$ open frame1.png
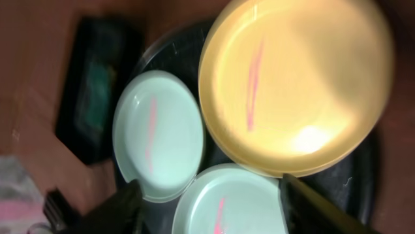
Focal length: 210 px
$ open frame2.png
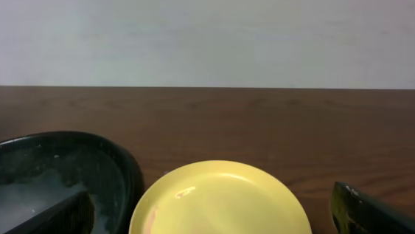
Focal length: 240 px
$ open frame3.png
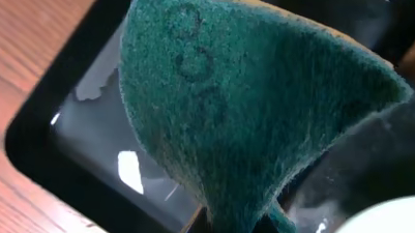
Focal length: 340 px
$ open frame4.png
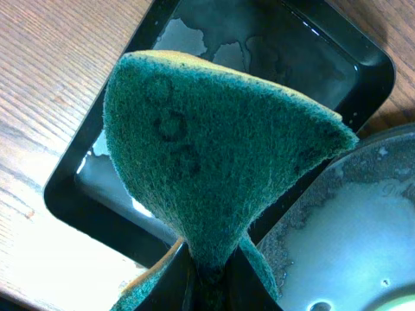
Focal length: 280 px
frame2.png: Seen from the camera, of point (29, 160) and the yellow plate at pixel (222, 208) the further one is point (29, 160).
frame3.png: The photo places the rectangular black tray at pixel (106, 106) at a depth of 10.6 in.
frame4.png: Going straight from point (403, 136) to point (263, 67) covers 5.9 in.
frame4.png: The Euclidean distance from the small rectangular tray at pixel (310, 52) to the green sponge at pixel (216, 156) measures 8.5 in.
